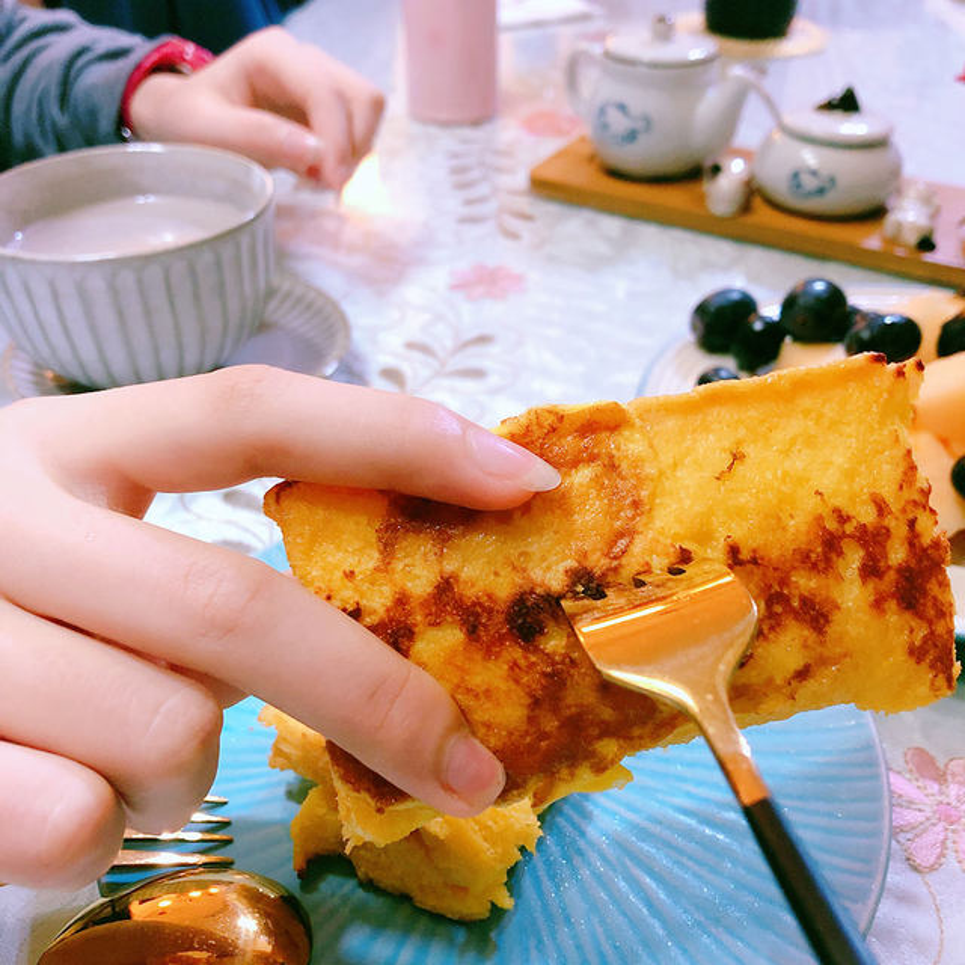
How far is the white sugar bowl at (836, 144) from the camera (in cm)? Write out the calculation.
Opposite edges: (752, 163), (902, 163)
True size ≈ 6.3 cm
Size in the image = 902 − 752 = 150 px
Focal length ≈ 1120 px
Depth = focal length × true size ÷ size in the image = 1120 × 6.3 ÷ 150 = 47.0 cm
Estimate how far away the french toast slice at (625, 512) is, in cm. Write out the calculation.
Opposite edges: (281, 539), (921, 373)
True size ≈ 13.7 cm
Size in the image = √((921 − 281)² + (539 − 373)²) = 661 px
Depth = focal length × true size ÷ size in the image = 1120 × 13.7 ÷ 661 = 23.2 cm
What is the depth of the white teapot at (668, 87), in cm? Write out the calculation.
Opposite edges: (567, 92), (749, 92)
True size ≈ 8.2 cm
Size in the image = 749 − 567 = 182 px
Depth = focal length × true size ÷ size in the image = 1120 × 8.2 ÷ 182 = 50.5 cm
